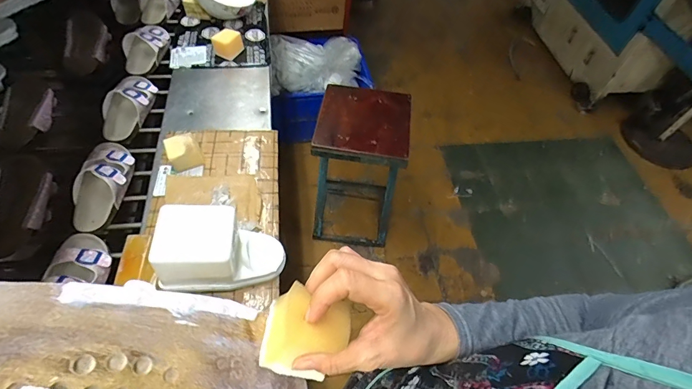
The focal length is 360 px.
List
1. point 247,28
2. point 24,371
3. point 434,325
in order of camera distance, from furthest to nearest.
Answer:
point 247,28
point 434,325
point 24,371

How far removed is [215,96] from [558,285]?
1.68 metres

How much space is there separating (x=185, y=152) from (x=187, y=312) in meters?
0.53

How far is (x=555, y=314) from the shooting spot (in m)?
0.35

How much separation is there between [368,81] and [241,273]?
1374 millimetres

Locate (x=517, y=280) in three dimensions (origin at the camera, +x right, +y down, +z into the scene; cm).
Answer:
(81.2, 41.0, 170.6)

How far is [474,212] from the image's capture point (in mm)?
1769

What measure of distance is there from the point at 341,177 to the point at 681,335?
1622 mm

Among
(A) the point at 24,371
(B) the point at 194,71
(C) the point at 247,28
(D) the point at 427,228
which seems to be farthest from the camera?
(D) the point at 427,228

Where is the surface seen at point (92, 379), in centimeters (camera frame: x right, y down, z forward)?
(-13.5, 9.8, 19.1)

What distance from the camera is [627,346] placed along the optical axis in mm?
208

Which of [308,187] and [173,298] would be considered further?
[308,187]

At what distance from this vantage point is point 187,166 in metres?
0.71

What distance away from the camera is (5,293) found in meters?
0.19

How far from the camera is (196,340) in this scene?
233 mm

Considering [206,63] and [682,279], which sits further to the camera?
[682,279]

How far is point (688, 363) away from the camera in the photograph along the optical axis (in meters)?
0.18

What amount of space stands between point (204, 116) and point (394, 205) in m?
0.97

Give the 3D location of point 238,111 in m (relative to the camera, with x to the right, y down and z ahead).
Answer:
(-0.254, -0.195, 0.850)

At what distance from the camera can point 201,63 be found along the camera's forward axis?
0.93m

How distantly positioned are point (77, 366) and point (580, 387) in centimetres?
27.3

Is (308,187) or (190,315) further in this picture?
(308,187)

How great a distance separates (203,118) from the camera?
0.83 metres
